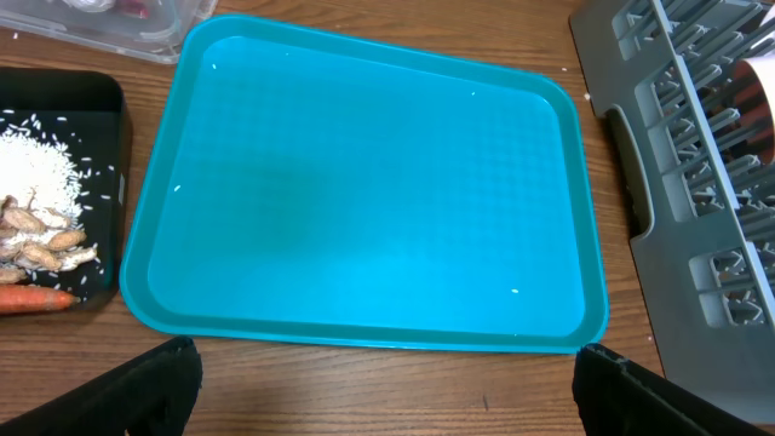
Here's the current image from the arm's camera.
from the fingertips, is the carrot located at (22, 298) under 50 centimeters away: Yes
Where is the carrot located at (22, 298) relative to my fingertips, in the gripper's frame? Left 23.7 centimeters, then down 8.5 centimeters, then forward 13.3 centimeters
